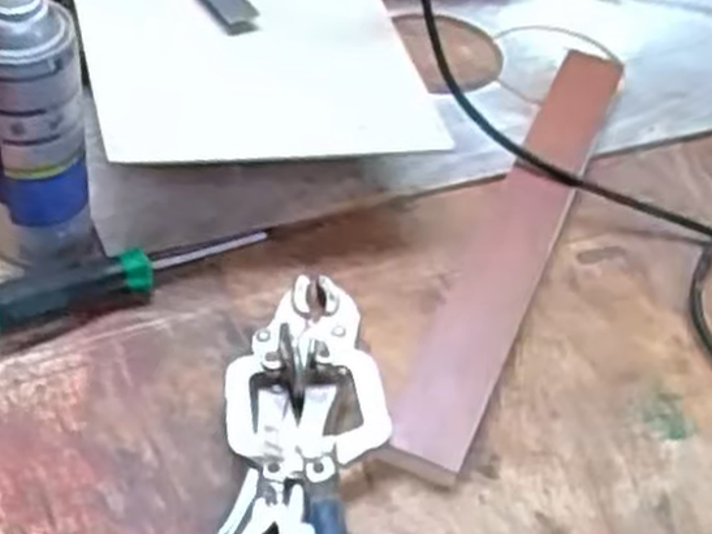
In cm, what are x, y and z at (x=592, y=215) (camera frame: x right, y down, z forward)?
(16.0, -3.3, 75.9)

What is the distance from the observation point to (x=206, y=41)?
2.455ft

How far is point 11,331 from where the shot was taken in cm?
60.9

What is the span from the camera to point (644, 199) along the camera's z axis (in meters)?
0.778

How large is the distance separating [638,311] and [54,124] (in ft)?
1.271

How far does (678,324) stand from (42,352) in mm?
403

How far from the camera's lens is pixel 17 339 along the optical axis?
611 mm

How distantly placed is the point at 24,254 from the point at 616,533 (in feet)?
1.288

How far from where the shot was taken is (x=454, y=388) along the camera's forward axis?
61.2 cm

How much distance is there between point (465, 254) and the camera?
70.3 centimetres

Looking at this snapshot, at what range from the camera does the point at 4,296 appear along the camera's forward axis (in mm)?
596

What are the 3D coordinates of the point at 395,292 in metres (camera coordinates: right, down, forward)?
(0.022, 0.018, 0.682)

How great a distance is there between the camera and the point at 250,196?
0.721 metres

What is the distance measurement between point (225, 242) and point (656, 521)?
311mm

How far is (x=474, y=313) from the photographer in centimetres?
66.1

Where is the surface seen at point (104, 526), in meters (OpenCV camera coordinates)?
(-0.136, 0.140, 0.533)
